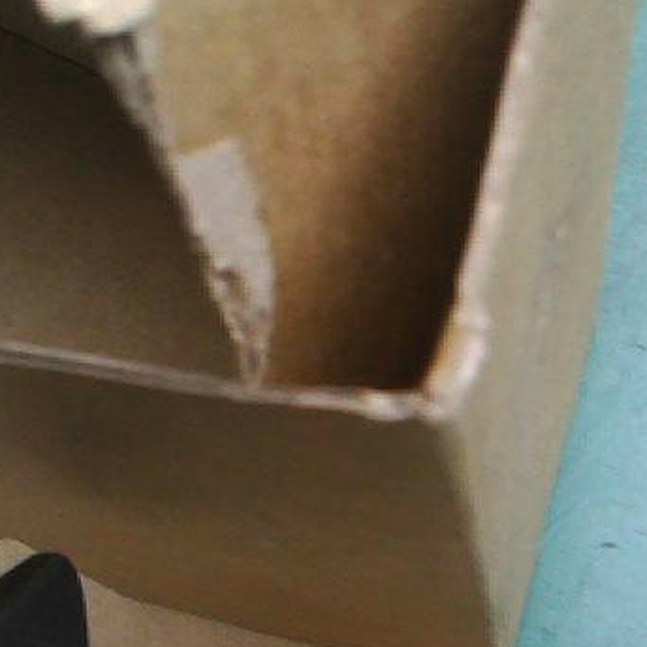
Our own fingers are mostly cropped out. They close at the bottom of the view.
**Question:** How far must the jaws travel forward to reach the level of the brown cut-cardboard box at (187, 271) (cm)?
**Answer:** Roughly 16.7 cm.

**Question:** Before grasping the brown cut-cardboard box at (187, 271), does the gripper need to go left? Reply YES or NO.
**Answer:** YES

